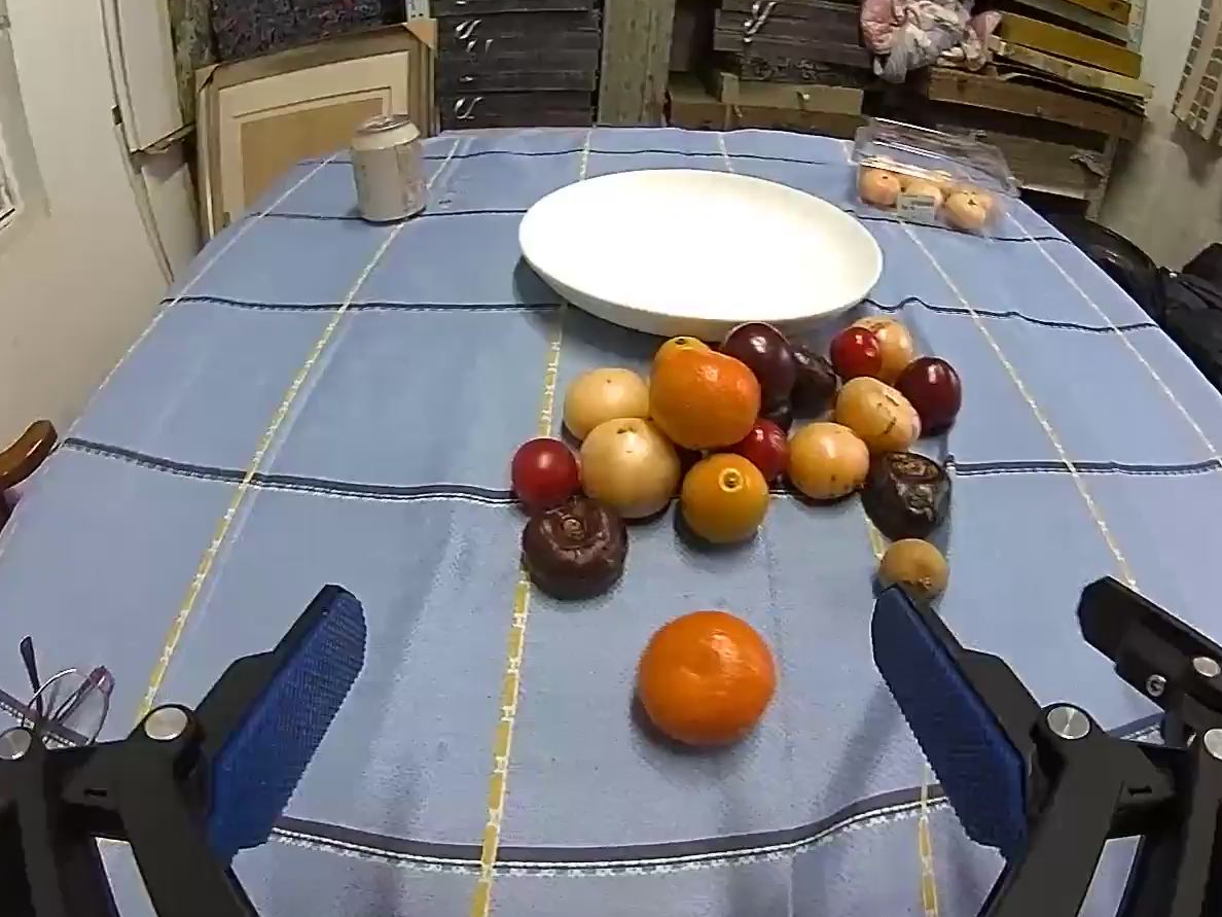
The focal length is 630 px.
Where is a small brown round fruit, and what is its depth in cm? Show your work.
Position in the image: (825, 455)
Opposite edges: (825, 500), (831, 422)
Span in the image = √((831 − 825)² + (500 − 422)²) = 78 px
Actual span ≈ 3.7 cm
Depth = focal length × actual span / span in the image = 630 × 3.7 / 78 = 29.9 cm
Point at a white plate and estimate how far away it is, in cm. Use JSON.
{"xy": [654, 250], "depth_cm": 47.0}
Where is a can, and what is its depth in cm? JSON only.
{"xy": [386, 148], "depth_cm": 48.4}
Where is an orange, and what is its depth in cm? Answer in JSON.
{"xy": [706, 678], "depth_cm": 18.5}
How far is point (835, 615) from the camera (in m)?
0.24
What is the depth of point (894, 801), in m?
0.18
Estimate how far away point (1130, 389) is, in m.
0.36
